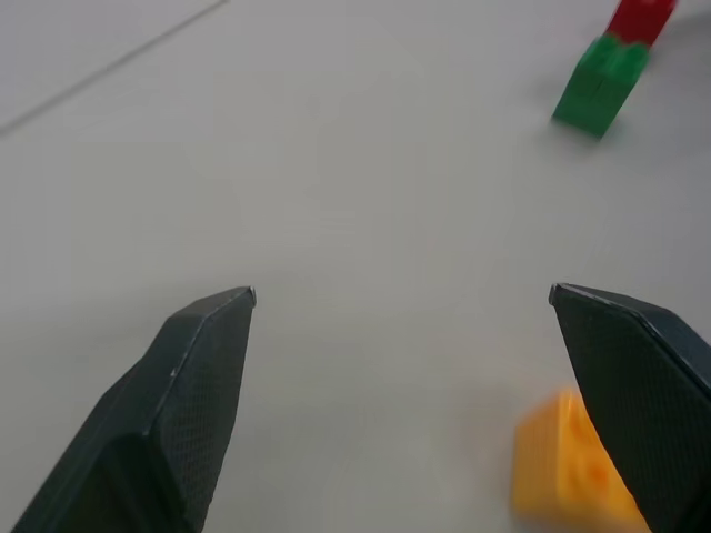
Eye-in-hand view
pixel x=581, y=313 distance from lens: 0.09 meters.
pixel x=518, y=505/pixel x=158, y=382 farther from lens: Pixel x=518, y=505.
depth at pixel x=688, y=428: 0.06 meters.
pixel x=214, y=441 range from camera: 0.07 meters.
